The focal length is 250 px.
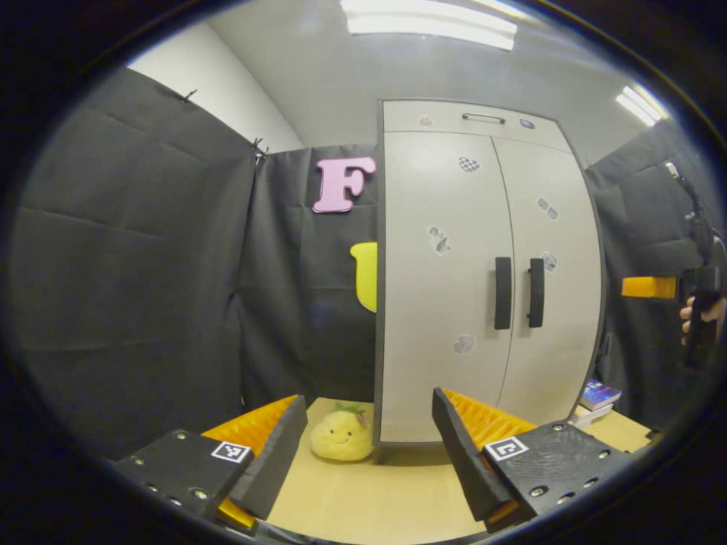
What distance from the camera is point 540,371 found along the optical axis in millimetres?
206

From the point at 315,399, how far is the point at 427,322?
40.9 cm

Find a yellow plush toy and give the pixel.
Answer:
(341, 437)

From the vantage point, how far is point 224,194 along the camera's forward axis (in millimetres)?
421

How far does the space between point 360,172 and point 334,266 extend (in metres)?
0.252

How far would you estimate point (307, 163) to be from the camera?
52.1 cm

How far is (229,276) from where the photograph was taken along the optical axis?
0.435 meters

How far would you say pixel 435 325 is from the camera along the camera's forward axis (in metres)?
0.228

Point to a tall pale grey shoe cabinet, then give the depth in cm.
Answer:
[482, 280], 22.4 cm

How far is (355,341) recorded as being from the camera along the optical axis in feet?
1.551

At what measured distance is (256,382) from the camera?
468mm

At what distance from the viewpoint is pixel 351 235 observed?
0.481 meters

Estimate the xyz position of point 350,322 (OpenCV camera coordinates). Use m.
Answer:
(-0.027, 0.113, 0.473)

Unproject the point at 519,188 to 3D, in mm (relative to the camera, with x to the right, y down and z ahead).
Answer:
(181, -113, 223)

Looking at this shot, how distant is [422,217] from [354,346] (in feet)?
1.131

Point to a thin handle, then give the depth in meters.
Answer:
(483, 117), 0.232 meters

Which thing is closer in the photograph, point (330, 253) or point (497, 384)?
point (497, 384)

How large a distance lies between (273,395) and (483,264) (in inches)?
21.00

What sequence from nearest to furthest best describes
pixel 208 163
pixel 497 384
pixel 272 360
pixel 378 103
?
pixel 497 384, pixel 378 103, pixel 208 163, pixel 272 360

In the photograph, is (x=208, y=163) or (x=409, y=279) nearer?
(x=409, y=279)
